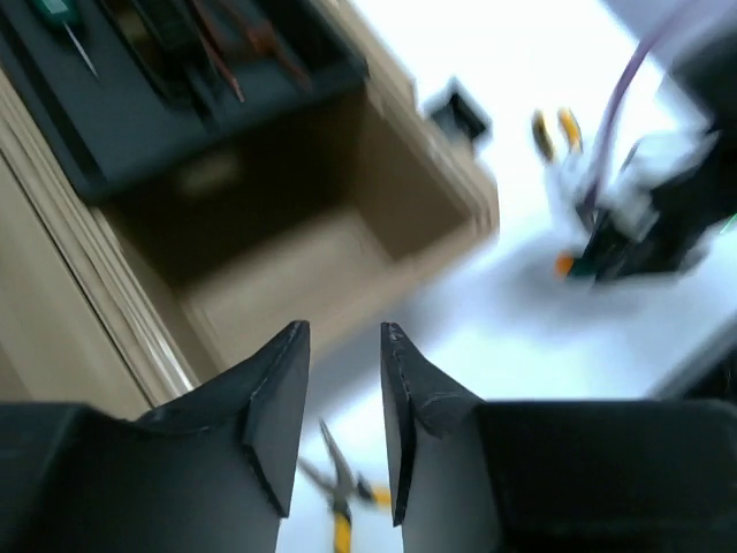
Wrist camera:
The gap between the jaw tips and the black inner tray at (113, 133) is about 261 mm.
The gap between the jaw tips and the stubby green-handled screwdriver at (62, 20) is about 342 mm.
